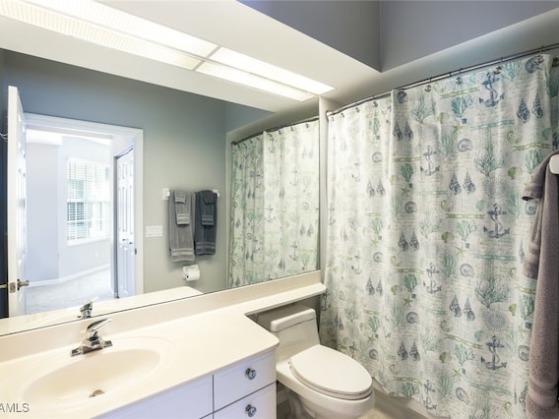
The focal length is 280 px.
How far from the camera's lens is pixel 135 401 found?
2.94 ft

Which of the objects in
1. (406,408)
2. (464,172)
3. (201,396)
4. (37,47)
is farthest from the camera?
(406,408)

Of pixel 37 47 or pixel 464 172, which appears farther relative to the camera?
pixel 464 172

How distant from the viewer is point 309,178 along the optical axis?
2297mm

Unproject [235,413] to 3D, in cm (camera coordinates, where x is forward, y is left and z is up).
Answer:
(117, 19, -87)

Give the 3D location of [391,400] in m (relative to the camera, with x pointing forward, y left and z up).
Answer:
(1.92, -0.77, -1.33)

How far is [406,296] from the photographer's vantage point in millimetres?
1754

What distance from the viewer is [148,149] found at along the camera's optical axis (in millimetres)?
1549

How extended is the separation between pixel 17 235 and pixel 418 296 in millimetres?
2091

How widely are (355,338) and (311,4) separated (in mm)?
2118

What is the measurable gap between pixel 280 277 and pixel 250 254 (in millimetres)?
293

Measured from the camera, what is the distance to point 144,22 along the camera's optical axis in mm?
1281

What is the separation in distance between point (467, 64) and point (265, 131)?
1367 millimetres

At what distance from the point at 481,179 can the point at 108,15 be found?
1.98 m

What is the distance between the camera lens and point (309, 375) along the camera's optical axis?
60.8 inches

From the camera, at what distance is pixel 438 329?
1.60 metres

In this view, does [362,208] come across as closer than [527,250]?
No

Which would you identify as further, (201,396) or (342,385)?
(342,385)

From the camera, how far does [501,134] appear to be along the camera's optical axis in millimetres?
1406

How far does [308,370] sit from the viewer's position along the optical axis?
1587mm

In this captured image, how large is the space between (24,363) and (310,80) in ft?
6.99

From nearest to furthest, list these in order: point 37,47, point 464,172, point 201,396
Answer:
point 201,396, point 37,47, point 464,172

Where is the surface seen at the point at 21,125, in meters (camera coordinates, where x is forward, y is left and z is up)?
(1.18, 1.13, 0.37)
